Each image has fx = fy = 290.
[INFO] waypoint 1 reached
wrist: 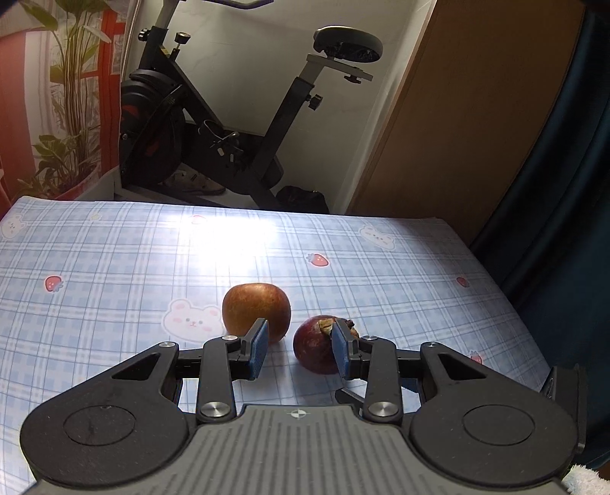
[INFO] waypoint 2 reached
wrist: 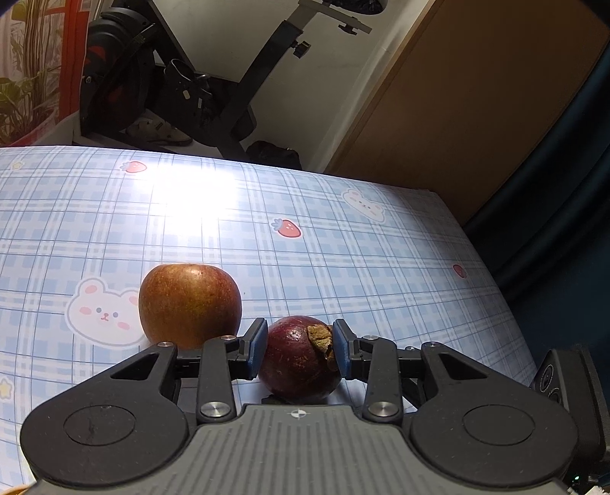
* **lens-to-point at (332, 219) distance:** 327 mm
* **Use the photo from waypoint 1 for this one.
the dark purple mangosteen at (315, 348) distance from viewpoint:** 243 mm
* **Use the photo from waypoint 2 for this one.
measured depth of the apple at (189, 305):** 143 mm
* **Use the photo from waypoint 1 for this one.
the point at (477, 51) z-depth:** 347 mm
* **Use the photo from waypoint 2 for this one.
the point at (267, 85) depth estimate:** 959 mm
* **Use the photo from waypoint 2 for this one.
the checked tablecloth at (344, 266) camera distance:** 287 mm
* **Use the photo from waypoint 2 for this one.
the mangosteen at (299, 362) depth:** 144 mm
